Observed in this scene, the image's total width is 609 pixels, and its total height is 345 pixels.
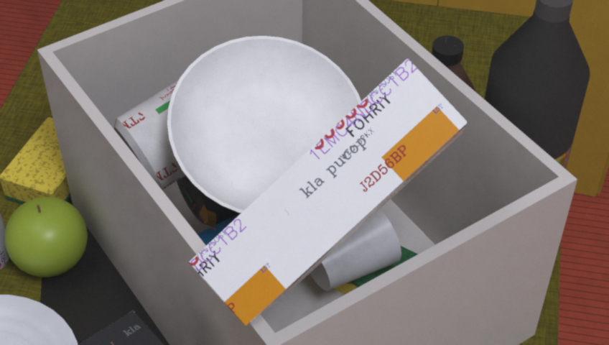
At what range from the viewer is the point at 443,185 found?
1045 millimetres

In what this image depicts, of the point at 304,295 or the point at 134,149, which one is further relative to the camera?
the point at 304,295

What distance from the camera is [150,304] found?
40.35 inches

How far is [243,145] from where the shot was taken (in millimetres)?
972

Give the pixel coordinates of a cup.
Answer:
(360,254)

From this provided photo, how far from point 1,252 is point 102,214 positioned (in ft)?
0.391

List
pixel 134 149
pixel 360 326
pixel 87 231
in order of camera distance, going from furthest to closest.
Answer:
pixel 87 231 > pixel 134 149 > pixel 360 326

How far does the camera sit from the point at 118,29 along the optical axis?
1.016 metres

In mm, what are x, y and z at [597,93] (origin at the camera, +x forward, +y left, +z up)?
(2117, -583, 156)

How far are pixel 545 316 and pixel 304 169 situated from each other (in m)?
0.425

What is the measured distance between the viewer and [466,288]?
883mm

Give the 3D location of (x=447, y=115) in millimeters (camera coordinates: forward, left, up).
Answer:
(717, -96, 38)

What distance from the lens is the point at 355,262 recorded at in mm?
998

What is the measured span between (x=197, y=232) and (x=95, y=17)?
398 mm

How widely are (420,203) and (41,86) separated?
49.2 centimetres

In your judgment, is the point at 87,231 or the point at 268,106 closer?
the point at 268,106

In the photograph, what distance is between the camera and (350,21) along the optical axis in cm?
106.8

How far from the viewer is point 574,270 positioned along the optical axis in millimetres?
2177
